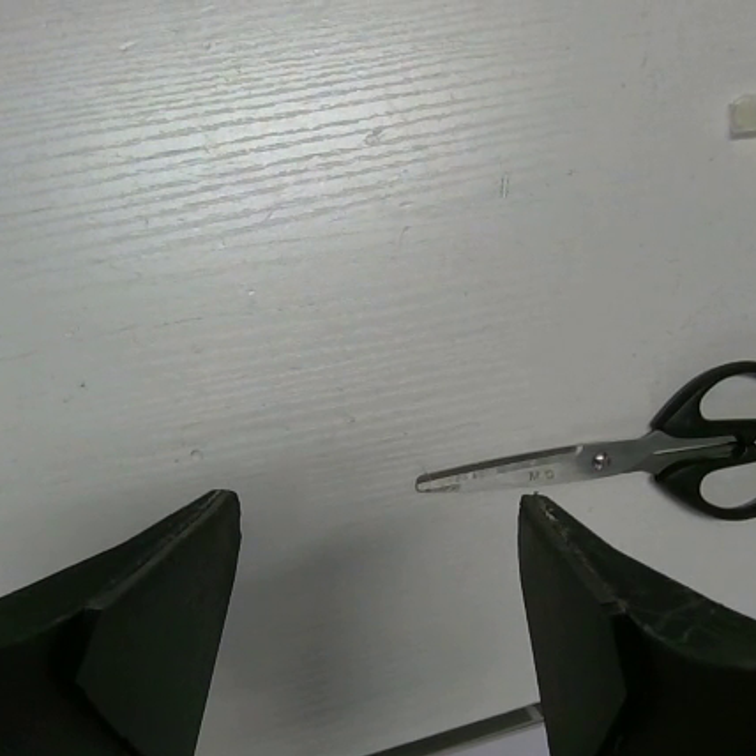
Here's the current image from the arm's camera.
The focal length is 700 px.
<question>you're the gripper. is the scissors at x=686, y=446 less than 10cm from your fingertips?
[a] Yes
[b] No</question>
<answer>[b]</answer>
